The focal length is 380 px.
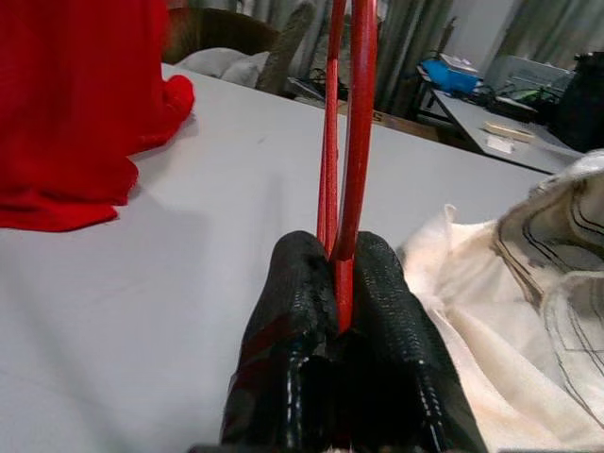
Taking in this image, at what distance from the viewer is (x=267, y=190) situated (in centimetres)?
38.4

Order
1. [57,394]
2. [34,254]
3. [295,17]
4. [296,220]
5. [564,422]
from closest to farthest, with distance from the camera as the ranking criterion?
[564,422], [57,394], [34,254], [296,220], [295,17]

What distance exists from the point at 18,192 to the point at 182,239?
0.354ft

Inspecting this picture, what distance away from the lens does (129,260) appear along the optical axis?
256 millimetres

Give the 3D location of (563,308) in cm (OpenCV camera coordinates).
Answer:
(17.7, 5.6, 25.3)

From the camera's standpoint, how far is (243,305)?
9.68 inches

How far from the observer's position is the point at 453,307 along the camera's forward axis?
0.222m

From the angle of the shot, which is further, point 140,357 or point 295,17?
point 295,17

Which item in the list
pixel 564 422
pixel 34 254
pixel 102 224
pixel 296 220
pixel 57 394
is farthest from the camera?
pixel 296 220

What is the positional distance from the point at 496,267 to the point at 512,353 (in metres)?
0.130

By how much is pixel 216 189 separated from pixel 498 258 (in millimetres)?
255

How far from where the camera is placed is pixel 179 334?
216 mm

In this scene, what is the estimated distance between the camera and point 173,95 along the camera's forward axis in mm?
452

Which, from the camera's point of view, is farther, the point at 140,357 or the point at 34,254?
the point at 34,254

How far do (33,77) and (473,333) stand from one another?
295 mm

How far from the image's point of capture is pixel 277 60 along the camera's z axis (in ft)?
4.430

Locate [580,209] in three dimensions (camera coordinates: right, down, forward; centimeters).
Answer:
(21.2, -1.1, 28.5)

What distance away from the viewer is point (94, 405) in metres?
0.174

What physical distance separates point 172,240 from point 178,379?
0.388ft

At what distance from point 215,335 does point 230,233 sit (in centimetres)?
10.4

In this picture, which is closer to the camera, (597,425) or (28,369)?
(597,425)

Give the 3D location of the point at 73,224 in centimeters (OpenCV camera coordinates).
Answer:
(-15.8, 0.0, 26.6)

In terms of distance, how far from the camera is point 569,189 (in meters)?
0.274
